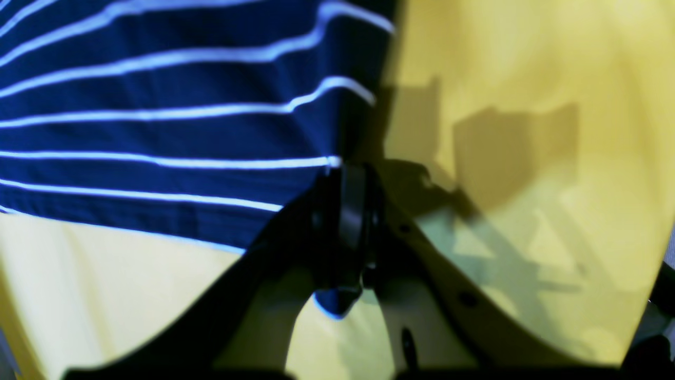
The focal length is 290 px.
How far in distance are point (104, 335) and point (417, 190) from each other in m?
0.309

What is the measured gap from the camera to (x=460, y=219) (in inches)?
5.35

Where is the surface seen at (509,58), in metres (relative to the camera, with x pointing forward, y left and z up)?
(0.112, -0.065, 0.053)

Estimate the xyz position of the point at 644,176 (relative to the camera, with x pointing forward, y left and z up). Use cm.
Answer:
(11.0, -11.7, 0.6)

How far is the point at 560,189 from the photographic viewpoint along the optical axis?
0.392 ft

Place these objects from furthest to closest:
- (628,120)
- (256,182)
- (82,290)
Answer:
(82,290) > (256,182) > (628,120)

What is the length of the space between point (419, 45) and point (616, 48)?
7.0 centimetres

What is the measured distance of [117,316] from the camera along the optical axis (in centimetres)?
24.2

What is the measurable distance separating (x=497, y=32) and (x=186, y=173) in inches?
6.46

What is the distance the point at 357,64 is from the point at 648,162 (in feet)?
0.389

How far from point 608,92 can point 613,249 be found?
0.065 metres

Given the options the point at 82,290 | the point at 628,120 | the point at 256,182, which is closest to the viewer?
the point at 628,120

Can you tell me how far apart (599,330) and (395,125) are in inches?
5.32

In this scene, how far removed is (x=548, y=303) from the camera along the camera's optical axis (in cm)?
13.5

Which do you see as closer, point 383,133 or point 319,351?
point 383,133

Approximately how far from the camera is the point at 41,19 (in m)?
0.157

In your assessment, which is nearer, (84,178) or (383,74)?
(383,74)

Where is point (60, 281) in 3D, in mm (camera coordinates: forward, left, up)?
(251, 252, -79)

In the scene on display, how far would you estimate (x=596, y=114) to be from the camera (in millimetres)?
108

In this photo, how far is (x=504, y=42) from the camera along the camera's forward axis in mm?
110

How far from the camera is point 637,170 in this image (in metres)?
0.110

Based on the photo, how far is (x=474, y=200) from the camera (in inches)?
5.17
